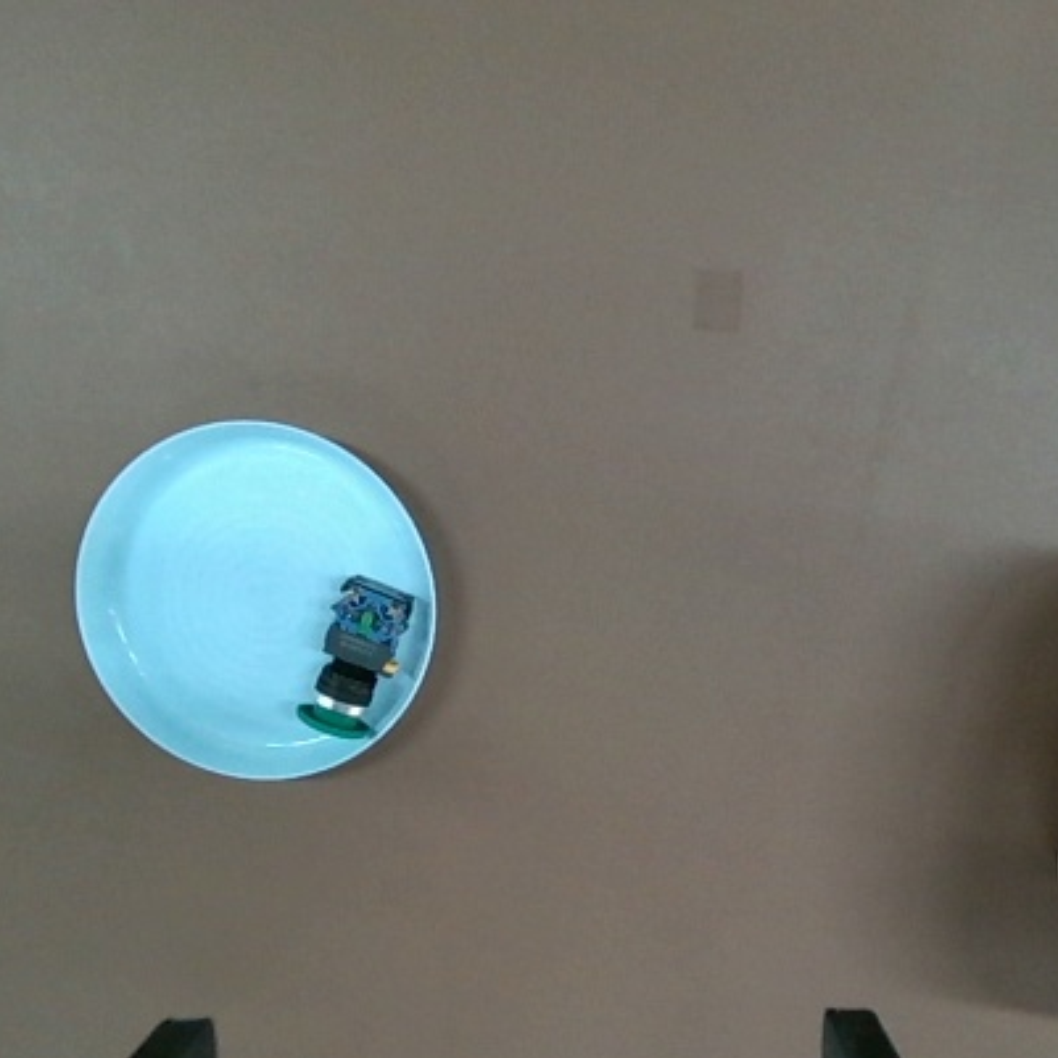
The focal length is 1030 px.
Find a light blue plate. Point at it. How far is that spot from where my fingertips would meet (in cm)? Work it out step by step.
Where the fingertips would meet: pixel (527, 1031), depth ≈ 16.4 cm
Light blue plate: pixel (222, 547), depth ≈ 52.5 cm
Ahead = object depth − fingertip depth = 52.5 − 16.4 = 36.1 cm
Right of the fingertips ≈ -17.9 cm
Down from the fingertips ≈ -11.2 cm
Total distance = √(ahead² + right² + down²) = √(36.1² + (-17.9)² + (-11.2)²) = 41.8 cm
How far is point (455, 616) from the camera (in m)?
0.533
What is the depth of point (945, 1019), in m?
0.574
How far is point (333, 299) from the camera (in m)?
0.503
